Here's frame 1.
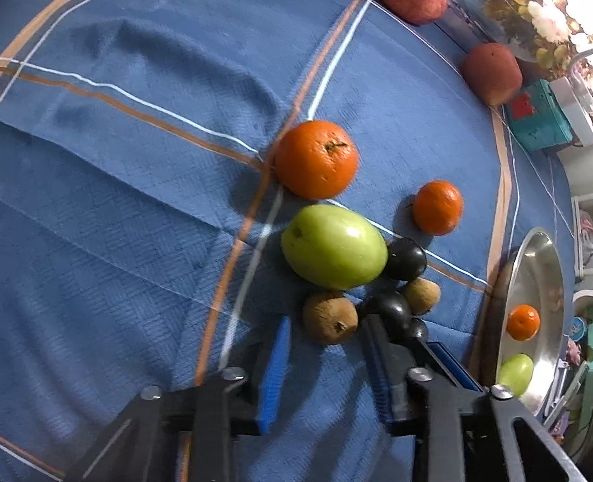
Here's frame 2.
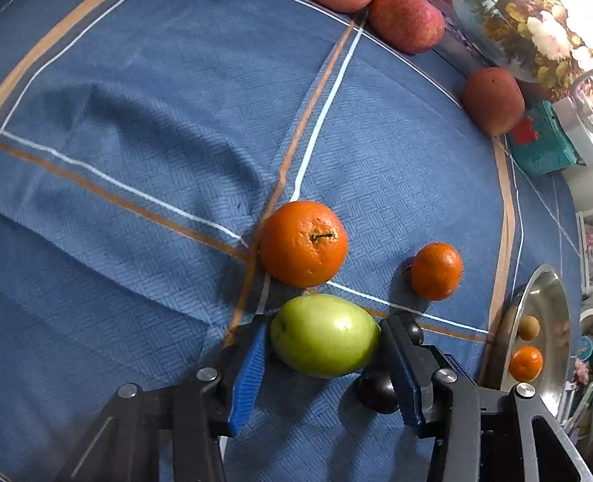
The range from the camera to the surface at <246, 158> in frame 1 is 5 in.
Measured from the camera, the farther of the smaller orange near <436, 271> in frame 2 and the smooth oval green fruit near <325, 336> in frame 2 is the smaller orange.
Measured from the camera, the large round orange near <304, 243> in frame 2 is 4 in away.
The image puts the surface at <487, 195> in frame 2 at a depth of 8 in.
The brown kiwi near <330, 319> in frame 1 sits 5 in from the camera.
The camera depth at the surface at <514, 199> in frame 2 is 9 in.
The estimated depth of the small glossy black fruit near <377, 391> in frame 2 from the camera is 5 in.
